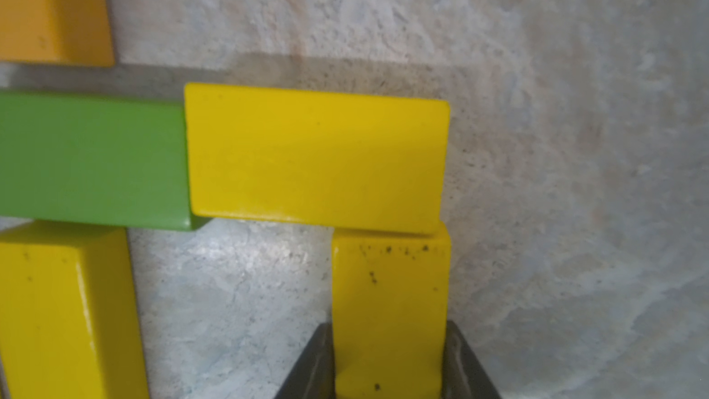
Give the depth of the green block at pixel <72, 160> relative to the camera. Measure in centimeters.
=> 7.4cm
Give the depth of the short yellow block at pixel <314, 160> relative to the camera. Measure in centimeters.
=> 7.1cm
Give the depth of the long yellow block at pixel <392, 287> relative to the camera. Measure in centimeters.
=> 7.8cm
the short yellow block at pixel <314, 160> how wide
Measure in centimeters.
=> 3.0cm
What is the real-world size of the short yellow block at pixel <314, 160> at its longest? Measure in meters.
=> 0.060m
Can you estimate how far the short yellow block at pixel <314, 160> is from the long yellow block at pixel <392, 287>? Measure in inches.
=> 1.4in
